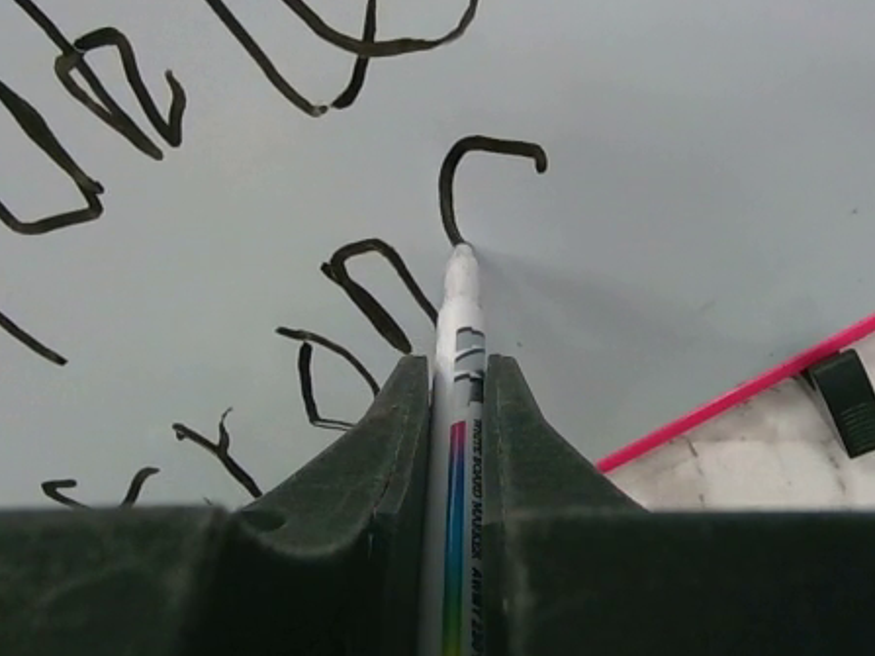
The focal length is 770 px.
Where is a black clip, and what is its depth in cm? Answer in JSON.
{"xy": [840, 382], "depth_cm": 20.6}
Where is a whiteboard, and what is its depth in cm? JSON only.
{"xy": [797, 44], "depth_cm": 17.1}
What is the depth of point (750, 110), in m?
0.178
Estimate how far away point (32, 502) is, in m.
0.222
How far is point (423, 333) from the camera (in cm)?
20.3
